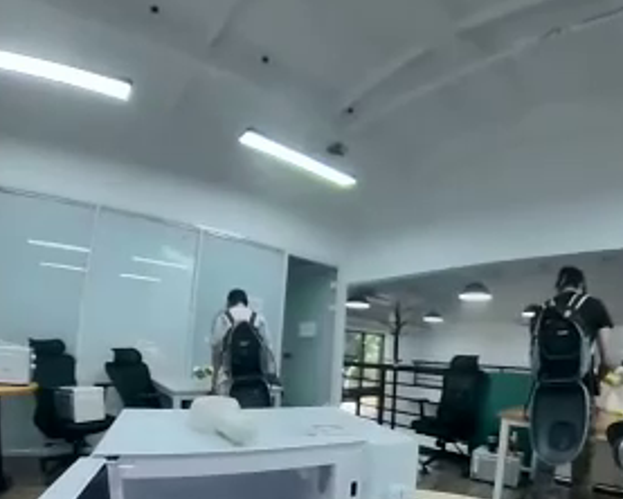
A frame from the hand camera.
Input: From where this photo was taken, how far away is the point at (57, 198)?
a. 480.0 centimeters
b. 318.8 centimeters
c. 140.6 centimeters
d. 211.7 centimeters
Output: b
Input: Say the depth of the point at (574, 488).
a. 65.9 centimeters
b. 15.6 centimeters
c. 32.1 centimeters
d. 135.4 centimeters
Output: d
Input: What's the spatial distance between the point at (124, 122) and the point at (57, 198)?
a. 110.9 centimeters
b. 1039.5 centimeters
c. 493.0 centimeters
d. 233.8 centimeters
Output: a
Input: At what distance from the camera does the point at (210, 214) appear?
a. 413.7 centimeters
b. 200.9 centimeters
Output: a
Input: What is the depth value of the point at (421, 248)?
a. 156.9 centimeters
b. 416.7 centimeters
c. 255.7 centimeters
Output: b
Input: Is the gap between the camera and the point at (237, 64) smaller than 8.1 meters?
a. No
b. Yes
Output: b
